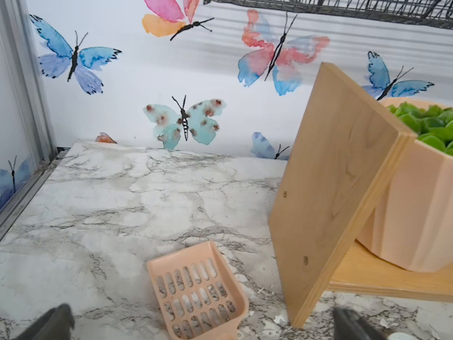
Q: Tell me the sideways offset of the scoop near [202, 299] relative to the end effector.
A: 0.4 cm right
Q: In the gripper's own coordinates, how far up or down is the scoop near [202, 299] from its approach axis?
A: 17.0 cm down
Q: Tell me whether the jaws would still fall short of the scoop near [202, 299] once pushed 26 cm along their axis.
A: No
